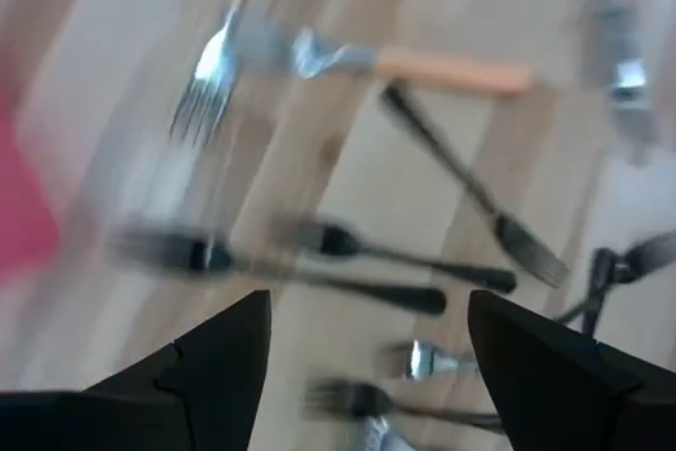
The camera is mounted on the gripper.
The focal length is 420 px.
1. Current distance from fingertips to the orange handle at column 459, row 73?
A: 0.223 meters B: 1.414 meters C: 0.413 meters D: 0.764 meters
A
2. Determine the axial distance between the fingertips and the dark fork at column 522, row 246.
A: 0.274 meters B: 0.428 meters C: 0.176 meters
C
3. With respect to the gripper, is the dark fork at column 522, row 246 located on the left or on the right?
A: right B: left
A
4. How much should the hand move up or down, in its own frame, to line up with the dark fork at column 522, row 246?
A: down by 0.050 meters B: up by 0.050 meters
A
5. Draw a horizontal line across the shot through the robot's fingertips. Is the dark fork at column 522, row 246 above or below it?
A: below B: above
B
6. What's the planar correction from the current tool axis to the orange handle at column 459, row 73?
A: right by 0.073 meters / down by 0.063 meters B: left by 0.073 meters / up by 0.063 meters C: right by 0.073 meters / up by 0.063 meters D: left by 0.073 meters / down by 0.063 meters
C
